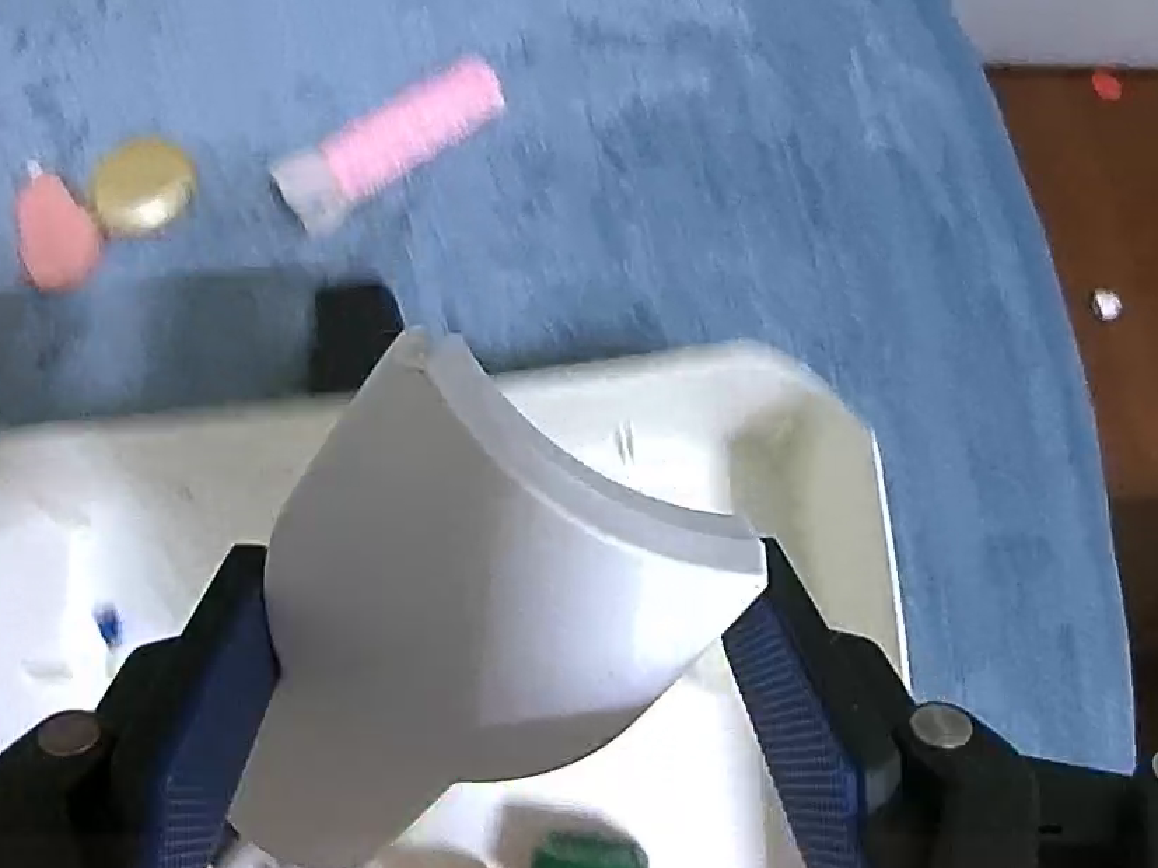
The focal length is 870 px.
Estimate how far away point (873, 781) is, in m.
0.07
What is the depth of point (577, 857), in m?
0.23
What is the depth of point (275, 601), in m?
0.10
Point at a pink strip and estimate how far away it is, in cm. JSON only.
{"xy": [436, 112], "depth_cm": 33.9}
